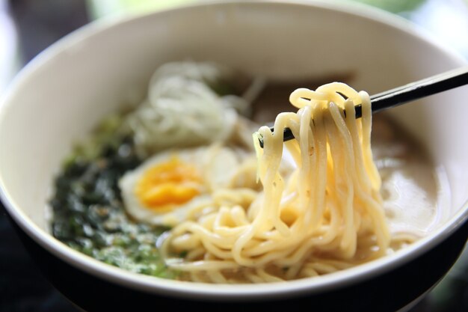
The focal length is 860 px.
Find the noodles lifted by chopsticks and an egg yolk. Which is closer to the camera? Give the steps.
Noodles lifted by chopsticks: pixel (295, 201), depth: about 34.5 cm
Egg yolk: pixel (168, 185), depth: about 39.0 cm
Compare the depths: 34.5 < 39.0
Closer to the camera: noodles lifted by chopsticks
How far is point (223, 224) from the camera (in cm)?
35.8
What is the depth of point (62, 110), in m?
0.415
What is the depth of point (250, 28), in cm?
44.5
